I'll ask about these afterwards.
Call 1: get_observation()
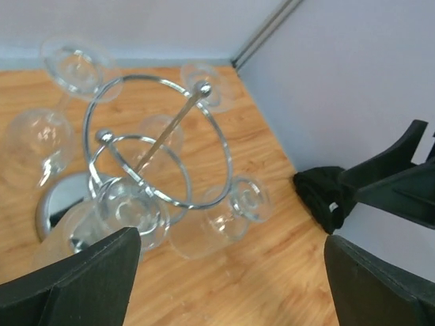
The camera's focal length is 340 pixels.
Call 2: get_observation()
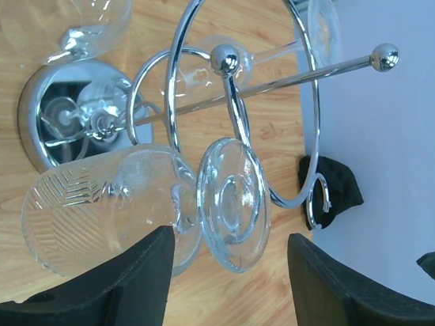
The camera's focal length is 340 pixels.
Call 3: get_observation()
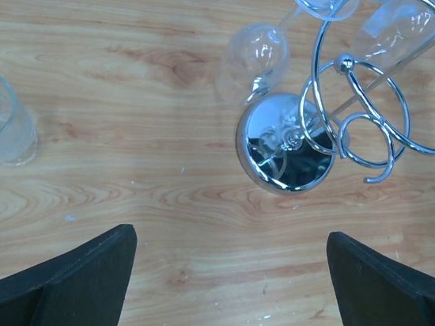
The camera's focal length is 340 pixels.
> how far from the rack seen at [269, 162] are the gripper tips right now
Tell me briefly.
Around 12.5 in, I'd say.
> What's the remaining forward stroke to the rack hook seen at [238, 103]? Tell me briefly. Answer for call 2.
About 2.0 in along the axis.
